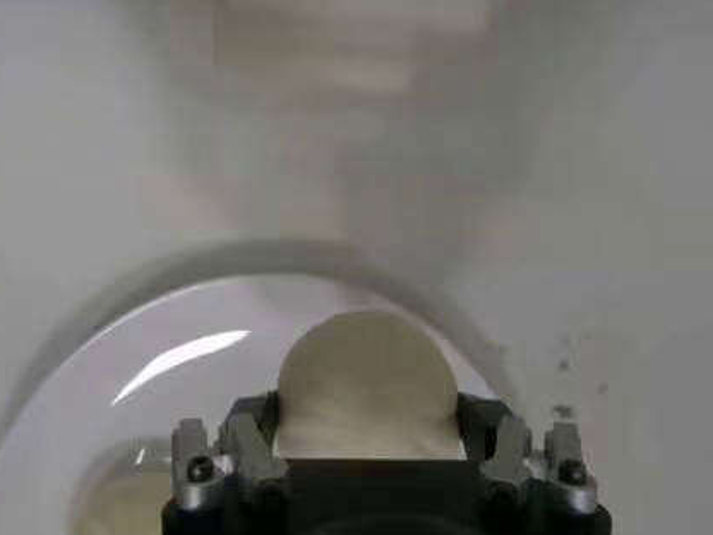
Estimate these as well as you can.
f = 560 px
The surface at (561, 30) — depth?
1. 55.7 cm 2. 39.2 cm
2
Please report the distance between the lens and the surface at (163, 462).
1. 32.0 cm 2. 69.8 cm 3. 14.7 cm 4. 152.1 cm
1
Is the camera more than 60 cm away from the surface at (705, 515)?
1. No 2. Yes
1
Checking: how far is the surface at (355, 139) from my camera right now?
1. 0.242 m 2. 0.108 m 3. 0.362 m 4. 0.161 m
3
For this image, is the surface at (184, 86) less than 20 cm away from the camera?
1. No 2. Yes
1
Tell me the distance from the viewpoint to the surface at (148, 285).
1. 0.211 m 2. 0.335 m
2
